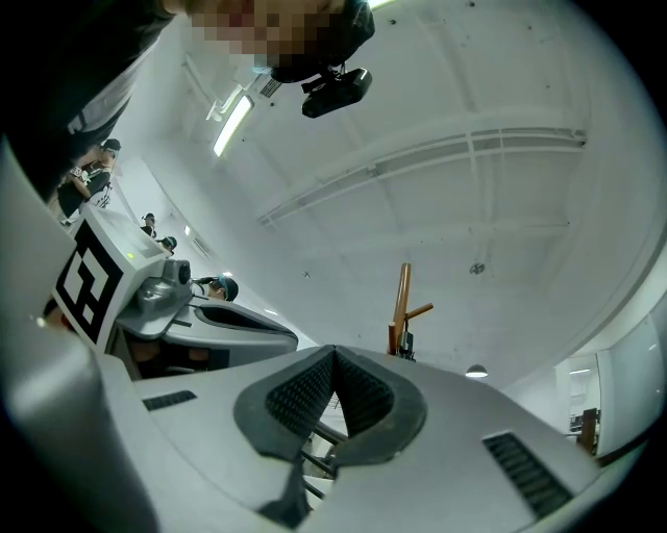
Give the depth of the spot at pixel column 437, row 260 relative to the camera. 248.9 cm
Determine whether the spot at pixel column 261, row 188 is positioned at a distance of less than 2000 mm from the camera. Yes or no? No
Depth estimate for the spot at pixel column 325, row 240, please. 325.4 cm
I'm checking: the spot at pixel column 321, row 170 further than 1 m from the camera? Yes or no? Yes
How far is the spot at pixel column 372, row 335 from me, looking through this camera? 492.7 cm
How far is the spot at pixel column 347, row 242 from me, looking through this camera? 309.9 cm
